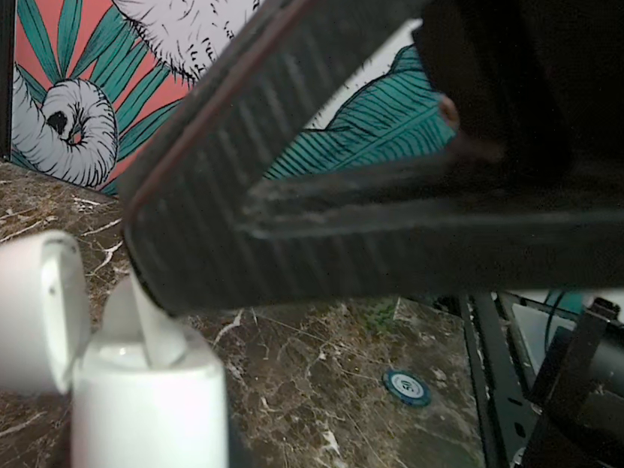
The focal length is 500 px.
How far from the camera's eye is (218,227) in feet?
0.210

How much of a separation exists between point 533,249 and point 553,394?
14.51 inches

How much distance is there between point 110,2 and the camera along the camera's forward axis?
677 mm

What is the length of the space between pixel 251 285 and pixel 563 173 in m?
0.048

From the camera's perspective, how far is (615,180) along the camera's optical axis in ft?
0.257

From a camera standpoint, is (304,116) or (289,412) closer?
(304,116)

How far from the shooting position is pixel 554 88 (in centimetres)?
8.0

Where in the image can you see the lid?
(16, 323)

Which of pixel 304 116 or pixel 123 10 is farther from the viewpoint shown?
pixel 123 10

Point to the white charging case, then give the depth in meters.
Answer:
(146,460), 0.058 meters

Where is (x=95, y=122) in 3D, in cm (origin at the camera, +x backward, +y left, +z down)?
(-74.9, 34.3, -16.6)

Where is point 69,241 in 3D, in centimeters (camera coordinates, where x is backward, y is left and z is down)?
(-7.7, 3.9, 0.2)

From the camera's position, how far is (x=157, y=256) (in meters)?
0.063

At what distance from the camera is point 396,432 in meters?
0.479

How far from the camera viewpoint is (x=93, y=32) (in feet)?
2.285

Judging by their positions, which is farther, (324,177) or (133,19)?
(133,19)

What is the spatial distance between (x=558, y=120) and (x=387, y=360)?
49.0cm

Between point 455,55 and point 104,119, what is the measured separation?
29.69 inches

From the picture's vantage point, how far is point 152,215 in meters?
0.061
